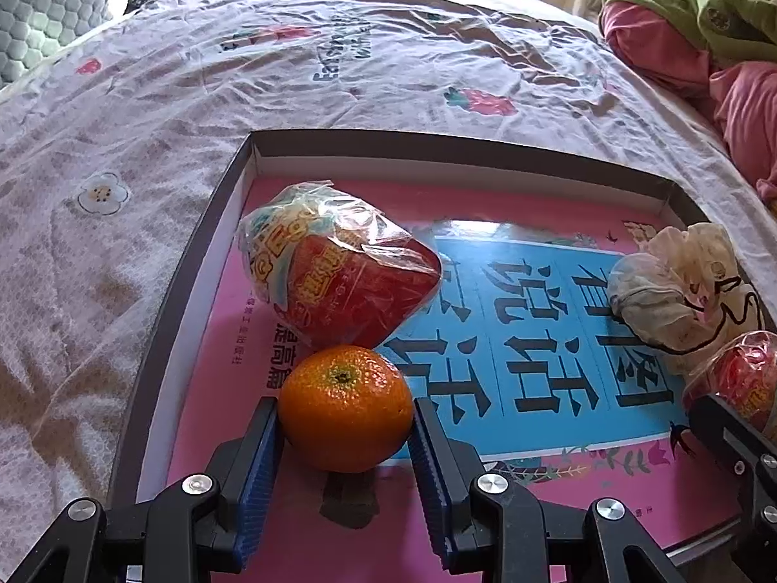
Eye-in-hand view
### Grasp planning: width of the small round orange mandarin near (346, 403)?
3.6 cm

